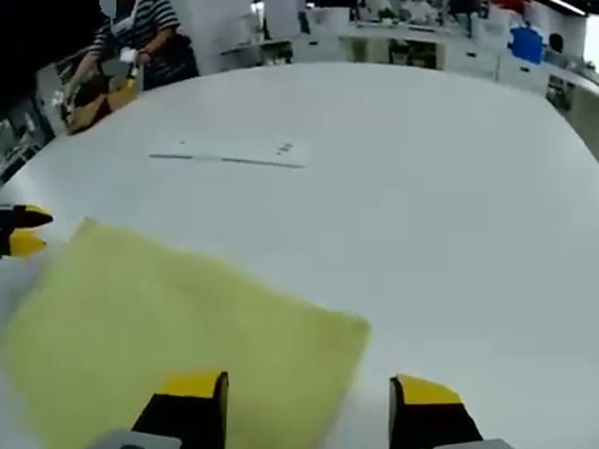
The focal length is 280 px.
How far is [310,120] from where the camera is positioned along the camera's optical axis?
1.334 ft

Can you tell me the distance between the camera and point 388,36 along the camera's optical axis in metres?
1.73

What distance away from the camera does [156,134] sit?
0.51 m

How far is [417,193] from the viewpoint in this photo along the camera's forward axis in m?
0.25

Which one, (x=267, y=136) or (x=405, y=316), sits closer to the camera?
(x=405, y=316)

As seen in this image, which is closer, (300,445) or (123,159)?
(300,445)

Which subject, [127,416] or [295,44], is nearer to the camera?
[127,416]

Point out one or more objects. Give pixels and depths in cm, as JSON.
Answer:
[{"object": "garment", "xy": [184, 330], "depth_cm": 16.9}]

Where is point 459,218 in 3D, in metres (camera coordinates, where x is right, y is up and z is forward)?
(0.138, 0.007, 0.215)

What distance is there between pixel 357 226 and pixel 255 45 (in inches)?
106.22

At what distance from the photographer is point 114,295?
202 millimetres

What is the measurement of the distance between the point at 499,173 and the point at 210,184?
33.3cm

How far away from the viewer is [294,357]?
0.489ft

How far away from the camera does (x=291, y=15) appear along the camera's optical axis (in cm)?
184.3

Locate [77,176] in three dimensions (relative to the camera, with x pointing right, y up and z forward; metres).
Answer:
(-0.490, 0.118, 0.471)

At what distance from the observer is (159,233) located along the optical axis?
0.26 m

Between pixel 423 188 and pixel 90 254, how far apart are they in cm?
36.3

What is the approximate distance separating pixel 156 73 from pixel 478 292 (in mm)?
1601
